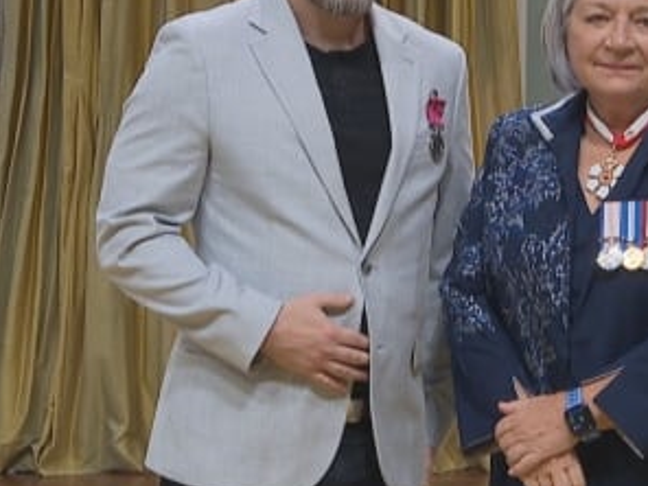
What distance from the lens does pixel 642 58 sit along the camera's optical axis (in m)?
2.38

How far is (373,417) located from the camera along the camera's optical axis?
2534 millimetres

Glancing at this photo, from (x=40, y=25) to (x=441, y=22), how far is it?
134cm

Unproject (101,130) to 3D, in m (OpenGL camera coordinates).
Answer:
(-0.73, 0.37, -6.68)

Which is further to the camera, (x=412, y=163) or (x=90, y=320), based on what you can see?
(x=90, y=320)

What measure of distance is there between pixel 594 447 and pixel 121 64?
450cm

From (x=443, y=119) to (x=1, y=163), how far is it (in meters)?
4.22

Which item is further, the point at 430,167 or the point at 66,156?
the point at 66,156

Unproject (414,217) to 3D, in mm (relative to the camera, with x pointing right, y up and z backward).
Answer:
(119, 33, -2605)

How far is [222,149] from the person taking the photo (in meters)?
2.56

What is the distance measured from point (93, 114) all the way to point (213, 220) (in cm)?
415

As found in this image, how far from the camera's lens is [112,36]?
665 centimetres

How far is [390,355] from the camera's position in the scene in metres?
2.55

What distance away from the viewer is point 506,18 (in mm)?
6650

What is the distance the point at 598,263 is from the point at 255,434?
0.49m

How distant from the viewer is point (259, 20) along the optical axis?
102 inches

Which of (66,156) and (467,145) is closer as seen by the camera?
(467,145)

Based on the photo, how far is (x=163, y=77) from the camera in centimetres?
257

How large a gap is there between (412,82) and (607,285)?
0.43 meters

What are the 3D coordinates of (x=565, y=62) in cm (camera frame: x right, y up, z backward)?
(30, 23, -247)

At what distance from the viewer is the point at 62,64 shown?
671 centimetres
